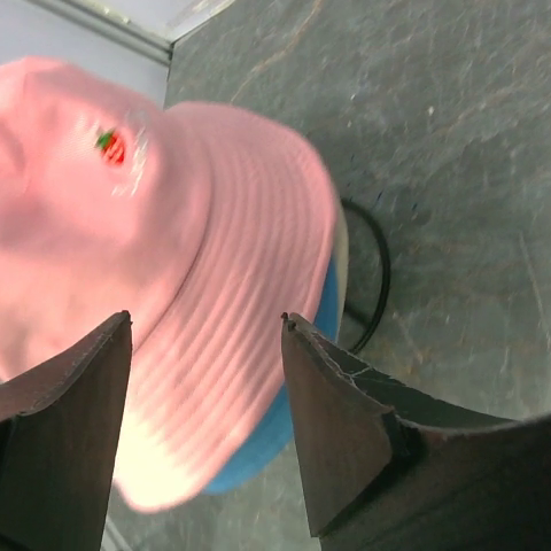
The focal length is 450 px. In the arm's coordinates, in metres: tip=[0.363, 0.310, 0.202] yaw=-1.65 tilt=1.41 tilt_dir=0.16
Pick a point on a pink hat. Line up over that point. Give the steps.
Pink hat: at (48, 203)
Where the gripper would land: (484, 380)
Offset right in the image ≈ -0.055 m
Offset up in the image ≈ 0.061 m
Image right, in the arm's axes = (cos(yaw), sin(yaw)) = (cos(-1.65), sin(-1.65)) = (-0.079, -0.997)
Image up, in the arm's axes = (-sin(yaw), cos(yaw)) = (0.997, -0.079)
Move = offset right × image right + offset up × image up = -0.055 × (-0.079, -0.997) + 0.061 × (0.997, -0.079) = (0.065, 0.050) m
New position = tip + move = (0.363, 0.310) + (0.065, 0.050) = (0.428, 0.360) m
Length of the move = √(0.065² + 0.050²) = 0.082 m
Already lined up (within 0.02 m)? 0.082 ≥ 0.02, so no
